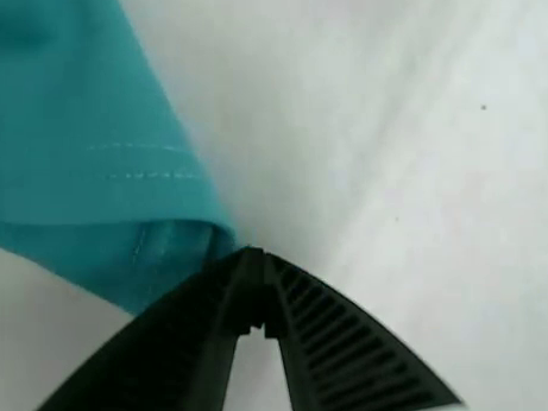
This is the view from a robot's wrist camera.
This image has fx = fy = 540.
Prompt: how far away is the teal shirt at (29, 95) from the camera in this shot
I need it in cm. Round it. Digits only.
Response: 11

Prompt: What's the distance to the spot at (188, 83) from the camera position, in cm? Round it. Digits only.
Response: 12

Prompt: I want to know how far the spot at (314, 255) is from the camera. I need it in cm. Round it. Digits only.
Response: 13

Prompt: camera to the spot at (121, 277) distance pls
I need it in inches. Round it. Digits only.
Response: 5

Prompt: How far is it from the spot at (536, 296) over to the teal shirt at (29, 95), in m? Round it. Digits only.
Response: 0.12

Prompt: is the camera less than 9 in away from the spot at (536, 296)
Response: yes

